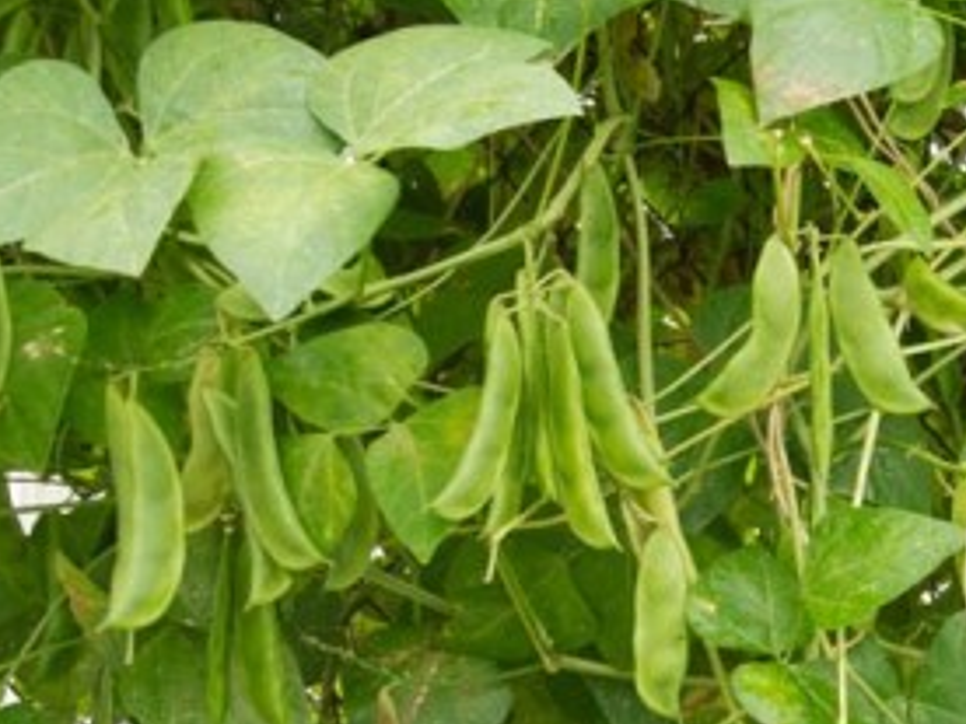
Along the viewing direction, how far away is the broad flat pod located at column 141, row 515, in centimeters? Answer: Depth: 118.7 centimeters.
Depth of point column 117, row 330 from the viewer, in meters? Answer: Point column 117, row 330 sits about 1.256 meters away.
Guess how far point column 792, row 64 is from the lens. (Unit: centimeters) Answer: Its depth is about 118.1 centimeters.
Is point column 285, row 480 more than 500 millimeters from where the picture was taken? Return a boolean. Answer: True
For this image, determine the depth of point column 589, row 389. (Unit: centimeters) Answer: Around 119.1 centimeters.
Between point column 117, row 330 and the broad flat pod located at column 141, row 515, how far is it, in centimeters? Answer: Just about 10.1 centimeters.
